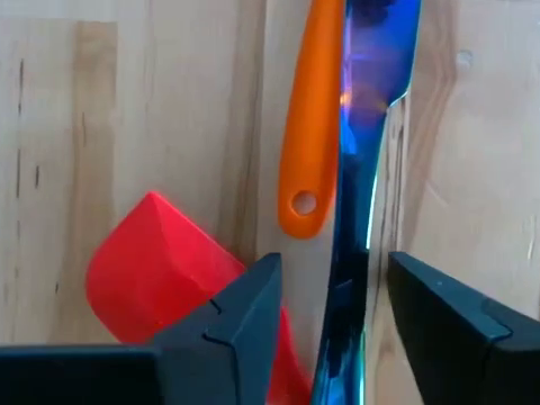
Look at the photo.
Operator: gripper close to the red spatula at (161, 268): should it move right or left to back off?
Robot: right
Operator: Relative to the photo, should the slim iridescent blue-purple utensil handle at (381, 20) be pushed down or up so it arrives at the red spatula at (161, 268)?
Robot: down
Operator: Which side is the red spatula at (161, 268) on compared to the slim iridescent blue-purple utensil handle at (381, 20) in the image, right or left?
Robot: left
